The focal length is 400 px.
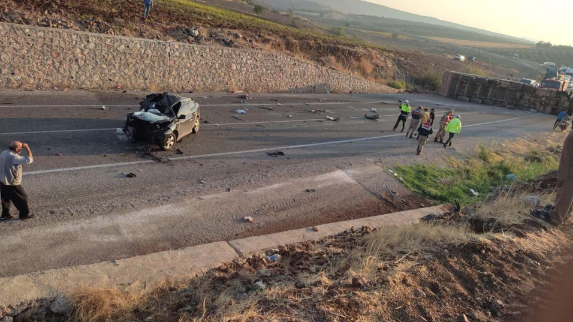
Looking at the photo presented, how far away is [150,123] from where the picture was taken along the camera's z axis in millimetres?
12317

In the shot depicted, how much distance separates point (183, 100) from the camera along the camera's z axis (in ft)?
45.7

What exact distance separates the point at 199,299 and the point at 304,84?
27.0 metres

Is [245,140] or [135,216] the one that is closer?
[135,216]

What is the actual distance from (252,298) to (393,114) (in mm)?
23950

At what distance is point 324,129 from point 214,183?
9.78 meters

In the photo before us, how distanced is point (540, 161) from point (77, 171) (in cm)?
1924

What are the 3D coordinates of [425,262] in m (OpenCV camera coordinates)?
(2.06, 1.51, 5.99)

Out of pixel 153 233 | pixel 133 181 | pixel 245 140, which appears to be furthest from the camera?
pixel 245 140

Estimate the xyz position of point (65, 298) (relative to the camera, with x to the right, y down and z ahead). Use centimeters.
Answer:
(-285, 178, 520)

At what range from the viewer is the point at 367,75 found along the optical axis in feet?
135

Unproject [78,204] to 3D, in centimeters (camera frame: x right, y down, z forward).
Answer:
(-435, 90, 844)

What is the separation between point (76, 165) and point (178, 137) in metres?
3.51

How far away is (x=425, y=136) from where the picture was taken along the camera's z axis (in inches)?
660

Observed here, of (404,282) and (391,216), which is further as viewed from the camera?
(391,216)

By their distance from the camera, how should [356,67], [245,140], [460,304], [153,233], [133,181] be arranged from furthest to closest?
[356,67], [245,140], [133,181], [153,233], [460,304]

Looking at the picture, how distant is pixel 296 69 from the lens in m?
30.3

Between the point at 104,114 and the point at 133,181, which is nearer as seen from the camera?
the point at 133,181

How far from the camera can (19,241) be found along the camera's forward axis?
678 cm

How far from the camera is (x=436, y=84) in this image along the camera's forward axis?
152 ft

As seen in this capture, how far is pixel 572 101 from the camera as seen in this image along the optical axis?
37.6m

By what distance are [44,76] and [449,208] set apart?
1773 centimetres

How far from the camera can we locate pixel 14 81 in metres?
17.3
